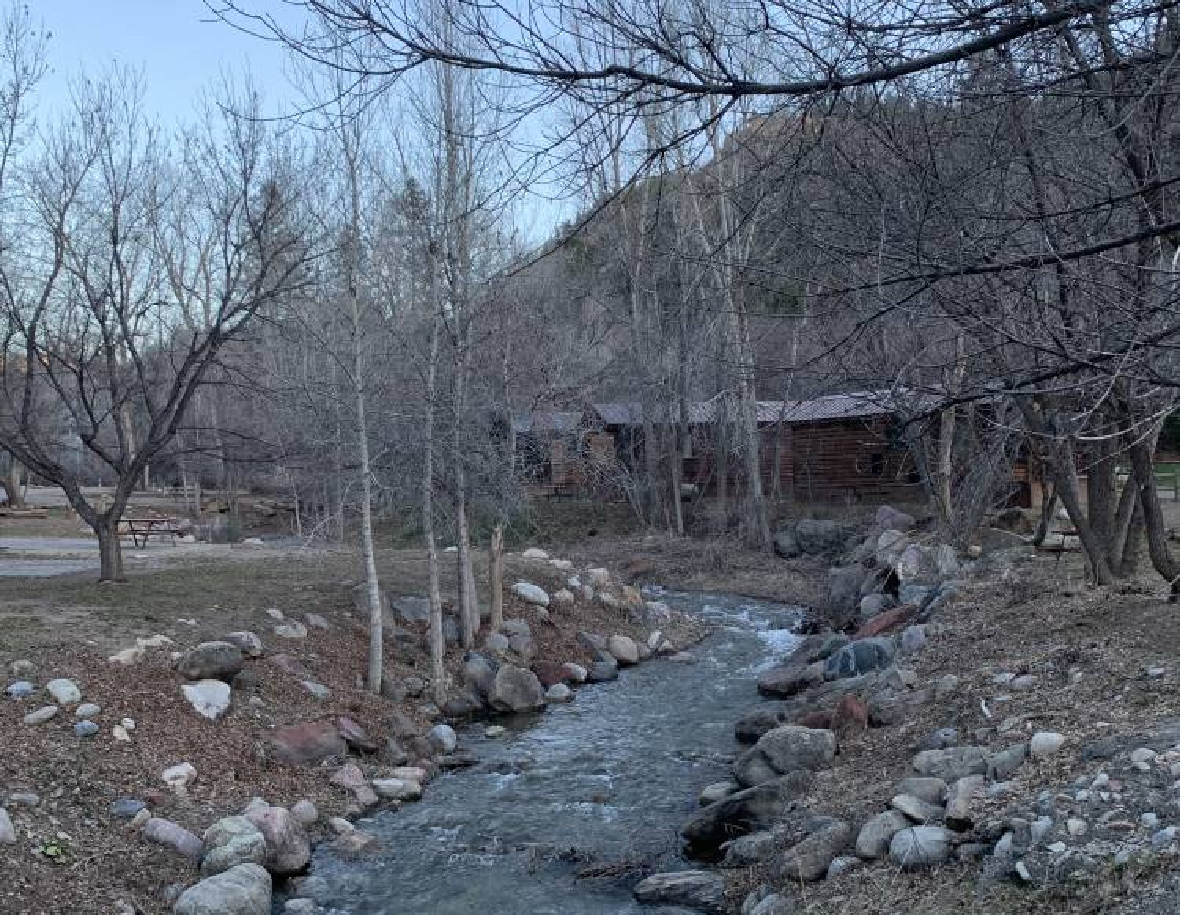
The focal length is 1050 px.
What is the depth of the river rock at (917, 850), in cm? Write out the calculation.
Edge pixels: (888, 847), (952, 848)
Physical size ≈ 32.5 cm
Size in pixels = √((952 − 888)² + (848 − 847)²) = 64 px
Distance from the camera = focal length × physical size ÷ size in pixels = 1050 × 32.5 ÷ 64 = 533.2 cm
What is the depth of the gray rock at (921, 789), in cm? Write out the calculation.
Edge pixels: (894, 788), (944, 802)
Physical size ≈ 29.8 cm
Size in pixels = √((944 − 894)² + (802 − 788)²) = 52 px
Distance from the camera = focal length × physical size ÷ size in pixels = 1050 × 29.8 ÷ 52 = 601.7 cm
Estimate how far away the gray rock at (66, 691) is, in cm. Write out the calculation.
Edge pixels: (48, 691), (81, 692)
Physical size ≈ 25.8 cm
Size in pixels = √((81 − 48)² + (692 − 691)²) = 33 px
Distance from the camera = focal length × physical size ÷ size in pixels = 1050 × 25.8 ÷ 33 = 820.9 cm
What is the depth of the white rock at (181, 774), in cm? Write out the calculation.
Edge pixels: (160, 775), (197, 775)
Physical size ≈ 28.0 cm
Size in pixels = 197 − 160 = 37 px
Distance from the camera = focal length × physical size ÷ size in pixels = 1050 × 28.0 ÷ 37 = 794.6 cm
